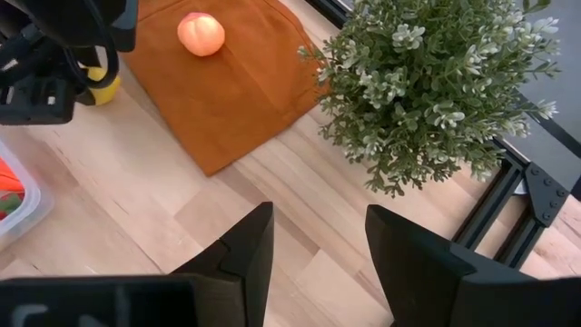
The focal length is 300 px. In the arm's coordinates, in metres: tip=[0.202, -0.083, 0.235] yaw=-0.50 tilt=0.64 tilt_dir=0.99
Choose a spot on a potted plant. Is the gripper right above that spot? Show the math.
Potted plant: pixel (436, 83)
Going straight down, the gripper lands at: (285, 239)
Error right in the picture ≈ 0.097 m
Error up in the picture ≈ 0.101 m
Picture right, in the arm's axes = (cos(yaw), sin(yaw)) = (cos(-0.50), sin(-0.50)) = (0.878, -0.479)
Picture up, in the arm's axes = (-sin(yaw), cos(yaw)) = (0.479, 0.878)
Move = error right × picture right + error up × picture up = 0.097 × (0.878, -0.479) + 0.101 × (0.479, 0.878) = (0.134, 0.042) m
Target = tip + move = (0.202, -0.083) + (0.134, 0.042) = (0.336, -0.041) m
Distance to move = √(0.134² + 0.042²) = 0.140 m
Lined up (within 0.02 m)? 0.140 ≥ 0.02, so no
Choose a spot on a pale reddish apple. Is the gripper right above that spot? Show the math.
Pale reddish apple: pixel (201, 34)
Going straight down, the gripper lands at: (285, 239)
Error right in the picture ≈ -0.106 m
Error up in the picture ≈ 0.237 m
Picture right, in the arm's axes = (cos(yaw), sin(yaw)) = (cos(-0.50), sin(-0.50)) = (0.878, -0.479)
Picture up, in the arm's axes = (-sin(yaw), cos(yaw)) = (0.479, 0.878)
Move = error right × picture right + error up × picture up = -0.106 × (0.878, -0.479) + 0.237 × (0.479, 0.878) = (0.020, 0.259) m
Target = tip + move = (0.202, -0.083) + (0.020, 0.259) = (0.222, 0.176) m
Distance to move = √(0.020² + 0.259²) = 0.260 m
Lined up (within 0.02 m)? 0.260 ≥ 0.02, so no
